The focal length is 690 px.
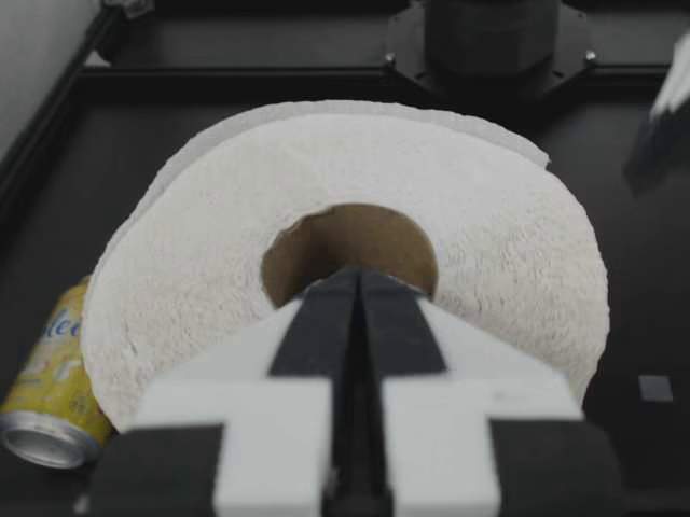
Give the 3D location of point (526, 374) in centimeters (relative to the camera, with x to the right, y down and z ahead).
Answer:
(1.7, 1.3, 7.2)

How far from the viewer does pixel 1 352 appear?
1.465 ft

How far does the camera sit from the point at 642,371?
0.40 metres

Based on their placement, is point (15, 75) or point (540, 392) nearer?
point (540, 392)

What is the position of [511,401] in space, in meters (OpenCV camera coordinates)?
(0.014, 0.014, 0.067)

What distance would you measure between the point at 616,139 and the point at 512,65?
102 mm

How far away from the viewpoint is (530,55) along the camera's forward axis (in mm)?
555

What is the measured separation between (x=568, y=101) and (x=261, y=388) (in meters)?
0.54

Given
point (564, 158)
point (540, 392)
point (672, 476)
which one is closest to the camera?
point (540, 392)

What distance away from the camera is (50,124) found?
1.943ft

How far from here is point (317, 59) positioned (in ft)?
2.09

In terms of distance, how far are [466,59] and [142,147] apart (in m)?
0.27

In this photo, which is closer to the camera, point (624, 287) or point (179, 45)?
point (624, 287)

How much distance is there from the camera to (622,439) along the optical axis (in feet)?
1.21

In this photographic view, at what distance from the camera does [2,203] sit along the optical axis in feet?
1.73

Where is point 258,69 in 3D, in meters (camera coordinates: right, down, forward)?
(-0.095, -0.163, 0.606)

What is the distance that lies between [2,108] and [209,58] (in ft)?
0.61

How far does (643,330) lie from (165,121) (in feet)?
1.35

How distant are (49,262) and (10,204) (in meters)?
0.07

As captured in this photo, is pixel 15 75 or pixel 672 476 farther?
pixel 15 75

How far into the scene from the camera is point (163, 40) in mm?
681

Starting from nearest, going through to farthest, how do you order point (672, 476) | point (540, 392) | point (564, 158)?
point (540, 392), point (672, 476), point (564, 158)

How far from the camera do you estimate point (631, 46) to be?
1.980 ft
